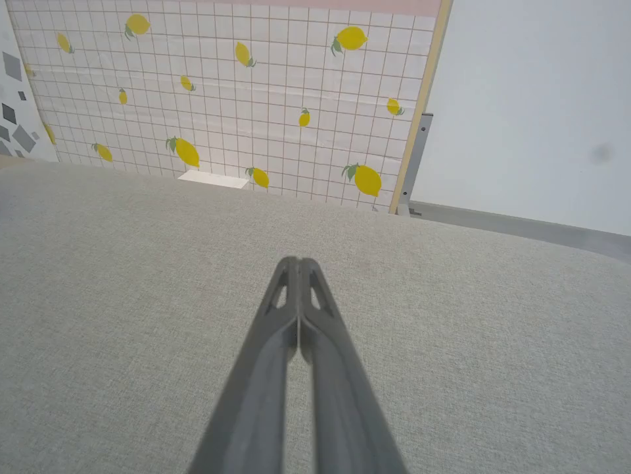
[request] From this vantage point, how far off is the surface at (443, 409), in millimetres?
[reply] 242
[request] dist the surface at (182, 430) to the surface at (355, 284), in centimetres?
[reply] 20.1
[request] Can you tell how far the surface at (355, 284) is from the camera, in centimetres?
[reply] 33.9
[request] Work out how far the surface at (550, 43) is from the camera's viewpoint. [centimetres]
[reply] 87.4
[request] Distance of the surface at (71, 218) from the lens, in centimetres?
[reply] 38.3
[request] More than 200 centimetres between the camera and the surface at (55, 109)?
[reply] no
